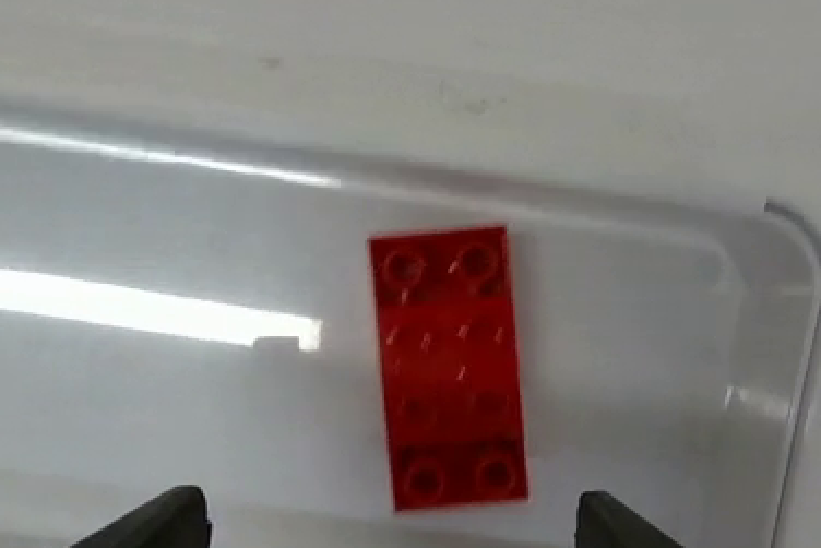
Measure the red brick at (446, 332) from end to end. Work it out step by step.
True span ≈ 6.1 cm
Endpoints: (438, 232), (462, 504)
Span in pixels = √((462 - 438)² + (504 - 232)²) = 273 px
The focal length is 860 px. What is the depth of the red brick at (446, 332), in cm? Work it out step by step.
Depth = focal length · true span / span in pixels = 860 · 6.1 / 273 = 19.2 cm
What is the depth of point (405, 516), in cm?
21.4
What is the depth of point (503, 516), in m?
0.215
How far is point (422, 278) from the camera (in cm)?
18.7
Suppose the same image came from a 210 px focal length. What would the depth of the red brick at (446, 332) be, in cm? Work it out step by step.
Depth = focal length · true span / span in pixels = 210 · 6.1 / 273 = 4.7 cm
